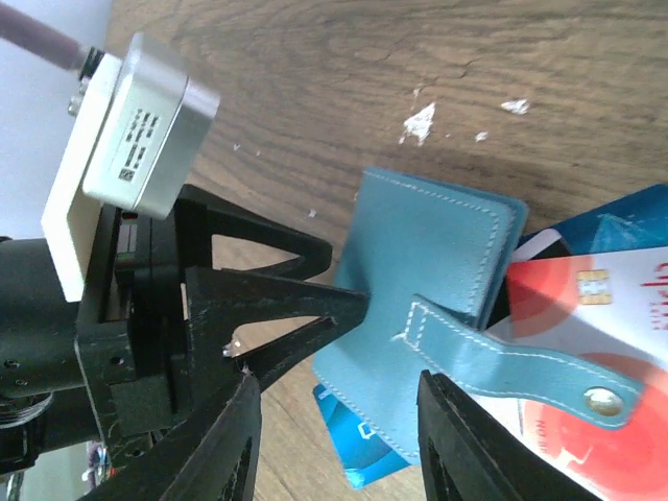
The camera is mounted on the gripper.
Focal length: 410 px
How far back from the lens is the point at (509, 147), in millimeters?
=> 156
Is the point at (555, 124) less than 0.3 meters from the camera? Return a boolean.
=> true
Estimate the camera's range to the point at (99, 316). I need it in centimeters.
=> 11.4
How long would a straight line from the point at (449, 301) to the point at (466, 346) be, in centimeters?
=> 1.8
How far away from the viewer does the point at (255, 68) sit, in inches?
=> 10.9
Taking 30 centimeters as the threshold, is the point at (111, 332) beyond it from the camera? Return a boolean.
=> false
